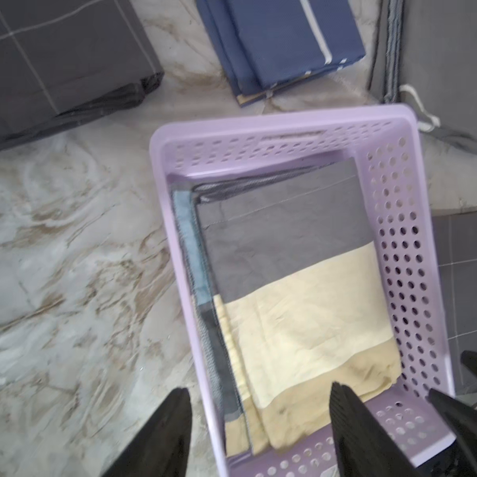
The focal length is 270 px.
Relative to the hand, does the cloth @ (280,42) fall on the left or right? Answer: Right
Going 20 inches along the direction the fingers point: short of the cloth @ (280,42) still? Answer yes or no. Answer: No
Estimate how far the basket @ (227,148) sits to the left or right of the gripper tips. Answer: Left 1.2 inches
Given the gripper's current pointing direction, how far ahead of the fingertips is the basket? Answer: 7.2 inches
